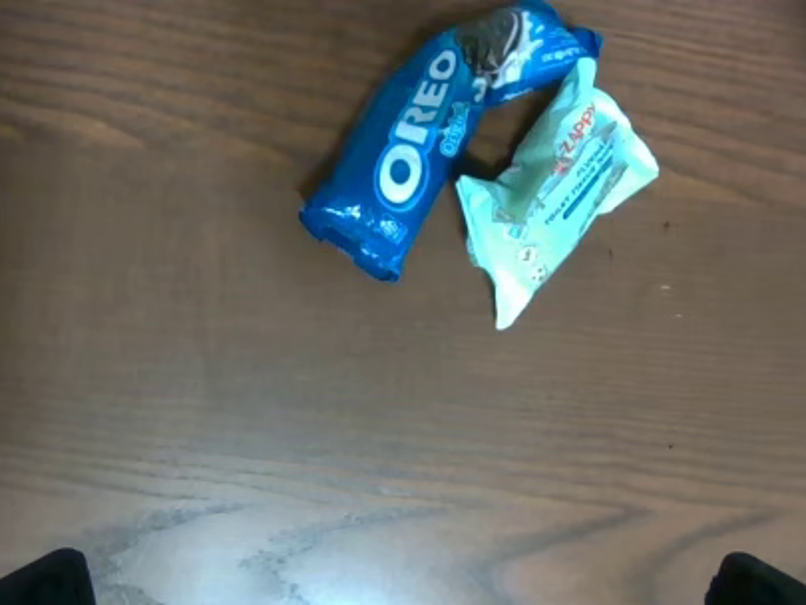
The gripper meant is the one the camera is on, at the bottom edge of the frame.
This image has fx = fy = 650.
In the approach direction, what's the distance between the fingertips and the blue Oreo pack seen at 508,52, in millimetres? 281 mm
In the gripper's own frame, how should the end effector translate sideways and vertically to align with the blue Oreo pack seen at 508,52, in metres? 0.055 m right, then 0.068 m up
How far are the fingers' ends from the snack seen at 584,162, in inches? 10.9 in
